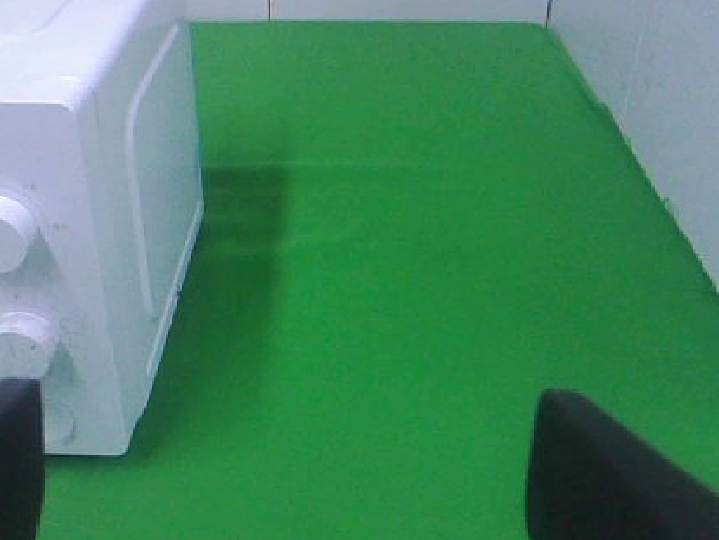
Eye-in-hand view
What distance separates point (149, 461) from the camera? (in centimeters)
About 54.5 centimetres
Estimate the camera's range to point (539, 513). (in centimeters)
About 12.2 centimetres
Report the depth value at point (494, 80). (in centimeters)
About 104.8 centimetres
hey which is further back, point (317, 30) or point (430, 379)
Point (317, 30)
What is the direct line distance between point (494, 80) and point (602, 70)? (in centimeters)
About 12.1 centimetres
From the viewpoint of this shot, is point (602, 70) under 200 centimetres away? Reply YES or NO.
YES
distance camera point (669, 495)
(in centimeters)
About 9.5 centimetres
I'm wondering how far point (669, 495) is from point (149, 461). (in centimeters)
About 48.8 centimetres
